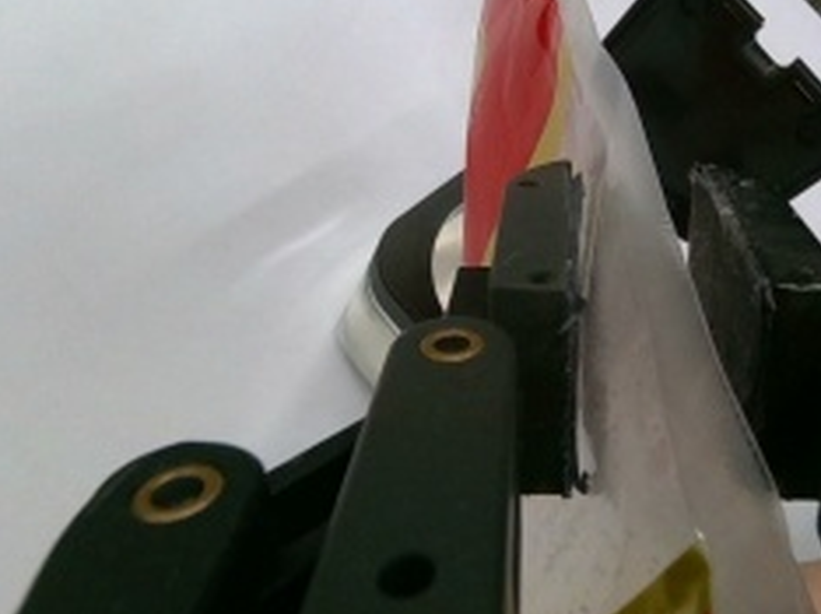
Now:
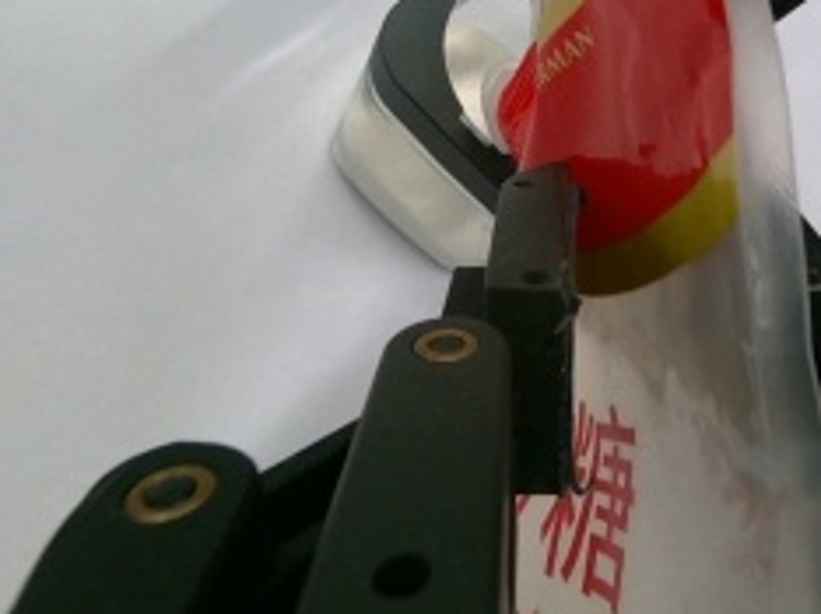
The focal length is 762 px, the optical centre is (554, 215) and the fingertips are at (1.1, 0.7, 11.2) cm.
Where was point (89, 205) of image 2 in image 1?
[119, 374]
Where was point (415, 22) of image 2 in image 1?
[409, 236]
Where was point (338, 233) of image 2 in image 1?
[339, 407]
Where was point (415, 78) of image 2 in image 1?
[405, 285]
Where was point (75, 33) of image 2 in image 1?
[128, 221]
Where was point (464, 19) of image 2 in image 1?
[450, 231]
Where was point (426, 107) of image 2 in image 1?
[412, 310]
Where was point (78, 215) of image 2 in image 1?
[108, 383]
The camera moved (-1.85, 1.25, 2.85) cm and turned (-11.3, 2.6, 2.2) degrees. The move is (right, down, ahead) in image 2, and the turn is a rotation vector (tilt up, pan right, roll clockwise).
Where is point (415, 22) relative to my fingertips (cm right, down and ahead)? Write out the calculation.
Match in image 1: (409, 236)
Lens distortion: small
With the camera's turn undone = (409, 236) rotated by (11.3, -2.6, -2.2) degrees = (369, 90)
Shift in y = 90 − 22 = 68 px
Pixels from centre = 90 − 215 = -125 px
Depth = (focal length × move down − pixels from centre × move ahead) / shift = (762 × 1.25 − (-125) × 2.85) / 68 = (952.5 − (-356.25)) / 68 = 1308.75 / 68 = 19.2 cm
Right of the camera = (x − centre x) × depth / focal length = (415 − 554) × 19.2 / 762 = -3.5 cm
Down from the camera = (y − centre y) × depth / focal length = (22 − 215) × 19.2 / 762 = -4.9 cm
Offset = (right, down, depth) − fingertips = (-3.5, -4.9, 19.2) − (1.1, 0.7, 11.2) = (-4.6, -5.6, 8.0) cm
Between the fingers? no
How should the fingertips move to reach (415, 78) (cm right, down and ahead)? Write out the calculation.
Match in image 1: (405, 285)
Lens distortion: small
With the camera's turn undone = (405, 285) rotated by (11.3, -2.6, -2.2) degrees = (368, 141)
Shift in y = 141 − 78 = 63 px
Pixels from centre = 141 − 215 = -74 px
Depth = (focal length × move down − pixels from centre × move ahead) / shift = (762 × 1.25 − (-74) × 2.85) / 63 = (952.5 − (-210.9)) / 63 = 1163.4 / 63 = 18.5 cm
Right of the camera = (x − centre x) × depth / focal length = (415 − 554) × 18.5 / 762 = -3.4 cm
Down from the camera = (y − centre y) × depth / focal length = (78 − 215) × 18.5 / 762 = -3.3 cm
Offset = (right, down, depth) − fingertips = (-3.4, -3.3, 18.5) − (1.1, 0.7, 11.2) = (-4.5, -4.0, 7.3) cm
Between the fingers? no
